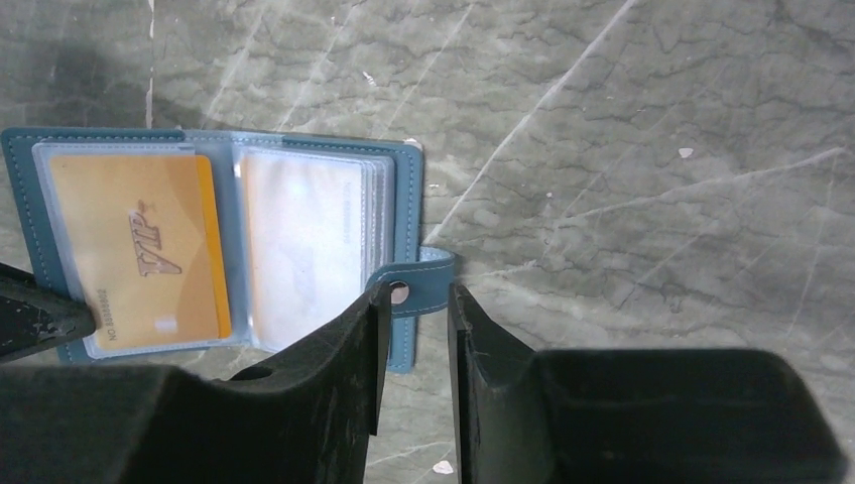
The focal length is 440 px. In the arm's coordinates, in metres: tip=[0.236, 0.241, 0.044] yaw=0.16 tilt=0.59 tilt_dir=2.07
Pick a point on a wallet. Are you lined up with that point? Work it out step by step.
Wallet: at (218, 236)
Where the gripper would land: (431, 273)
Offset right in the image ~ -0.093 m
Offset up in the image ~ 0.008 m
Image right, in the arm's axes = (cos(yaw), sin(yaw)) = (cos(0.16), sin(0.16)) = (0.987, 0.159)
Image up, in the arm's axes = (-sin(yaw), cos(yaw)) = (-0.159, 0.987)
Move = offset right * image right + offset up * image up = -0.093 * (0.987, 0.159) + 0.008 * (-0.159, 0.987) = (-0.093, -0.007) m
New position = tip + move = (0.236, 0.241) + (-0.093, -0.007) = (0.143, 0.234) m
Distance to move = sqrt((-0.093)**2 + (-0.007)**2) = 0.093 m
Lined up (within 0.02 m)? 0.093 >= 0.02, so no
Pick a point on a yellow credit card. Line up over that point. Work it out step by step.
Yellow credit card: at (134, 199)
Where the gripper would land: (431, 273)
Offset right in the image ~ -0.116 m
Offset up in the image ~ 0.026 m
Image right, in the arm's axes = (cos(yaw), sin(yaw)) = (cos(0.16), sin(0.16)) = (0.987, 0.159)
Image up, in the arm's axes = (-sin(yaw), cos(yaw)) = (-0.159, 0.987)
Move = offset right * image right + offset up * image up = -0.116 * (0.987, 0.159) + 0.026 * (-0.159, 0.987) = (-0.119, 0.007) m
New position = tip + move = (0.236, 0.241) + (-0.119, 0.007) = (0.117, 0.248) m
Distance to move = sqrt((-0.119)**2 + 0.007**2) = 0.119 m
Lined up before moving (within 0.02 m)? 0.119 >= 0.02, so no
